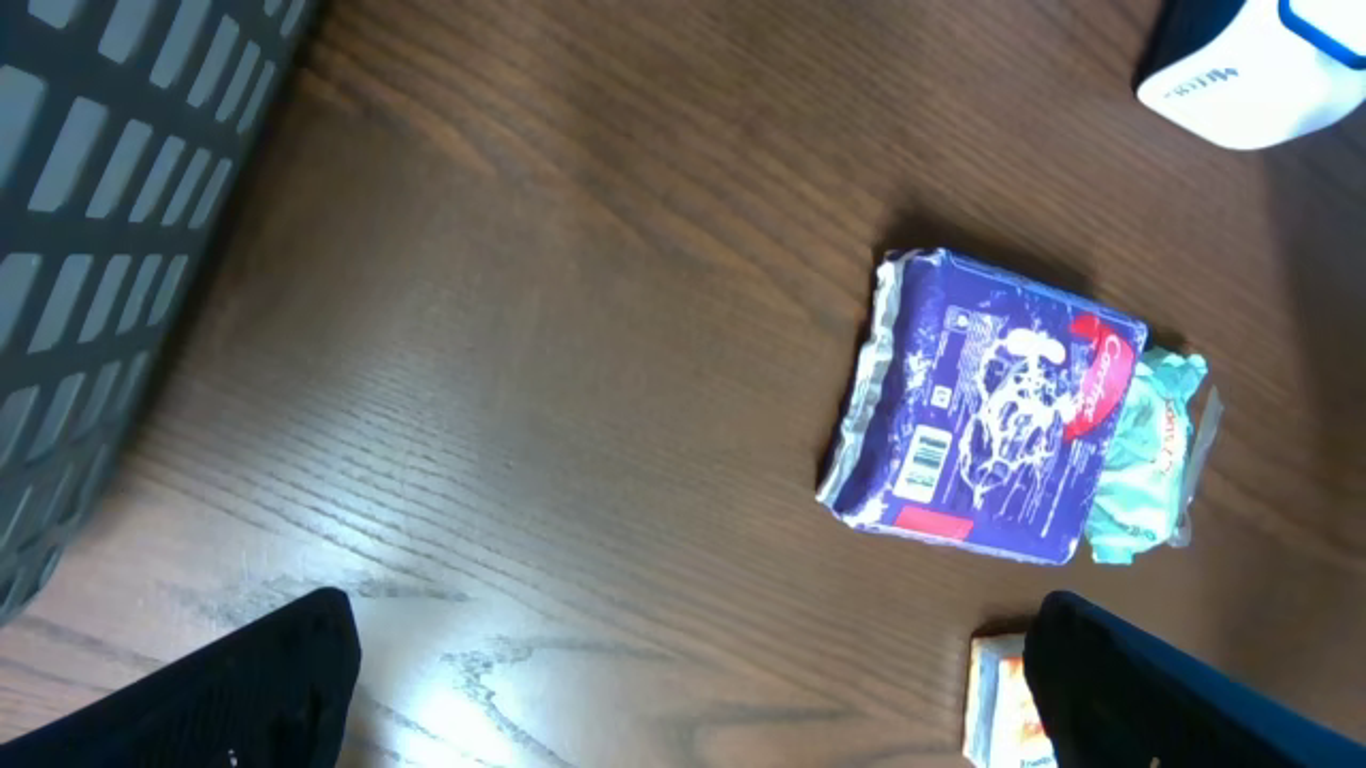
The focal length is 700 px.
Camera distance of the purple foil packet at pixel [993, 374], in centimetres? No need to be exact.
30 cm.

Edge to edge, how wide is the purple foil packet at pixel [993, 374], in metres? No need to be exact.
0.12 m.

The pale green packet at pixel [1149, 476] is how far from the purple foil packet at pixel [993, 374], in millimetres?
123 mm.

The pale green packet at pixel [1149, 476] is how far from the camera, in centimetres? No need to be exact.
35 cm.

